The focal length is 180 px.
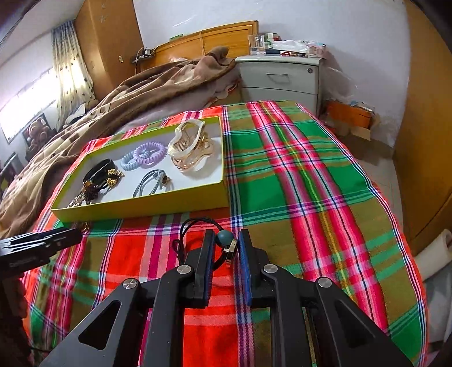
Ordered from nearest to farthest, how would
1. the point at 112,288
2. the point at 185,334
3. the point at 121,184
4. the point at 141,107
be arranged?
the point at 185,334
the point at 112,288
the point at 121,184
the point at 141,107

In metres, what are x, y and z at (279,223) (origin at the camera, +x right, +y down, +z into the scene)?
(0.047, 0.034, 0.149)

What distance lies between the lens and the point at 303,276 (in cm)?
11.2

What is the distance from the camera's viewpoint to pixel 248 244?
97 mm

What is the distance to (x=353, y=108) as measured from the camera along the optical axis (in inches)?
29.17

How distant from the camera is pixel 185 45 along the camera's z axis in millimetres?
1170

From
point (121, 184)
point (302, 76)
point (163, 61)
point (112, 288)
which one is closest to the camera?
point (112, 288)

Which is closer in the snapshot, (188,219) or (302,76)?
(188,219)

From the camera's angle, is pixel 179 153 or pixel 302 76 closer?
pixel 179 153

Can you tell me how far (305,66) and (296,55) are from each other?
0.127 m

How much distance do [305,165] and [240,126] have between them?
0.448 ft

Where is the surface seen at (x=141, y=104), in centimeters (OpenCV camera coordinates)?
(-31.0, -29.5, 55.6)

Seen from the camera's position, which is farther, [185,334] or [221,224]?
[221,224]

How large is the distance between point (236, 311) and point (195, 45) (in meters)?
1.620

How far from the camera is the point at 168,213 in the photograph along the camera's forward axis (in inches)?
6.80

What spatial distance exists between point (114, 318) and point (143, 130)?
0.375 metres

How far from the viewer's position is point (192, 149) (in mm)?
197

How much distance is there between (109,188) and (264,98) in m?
0.798

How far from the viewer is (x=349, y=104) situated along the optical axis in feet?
2.502

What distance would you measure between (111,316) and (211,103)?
819 millimetres

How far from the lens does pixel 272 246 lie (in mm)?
134

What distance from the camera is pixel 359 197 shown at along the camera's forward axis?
5.85 inches

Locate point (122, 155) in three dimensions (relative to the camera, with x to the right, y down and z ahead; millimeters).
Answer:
(-188, -52, 282)
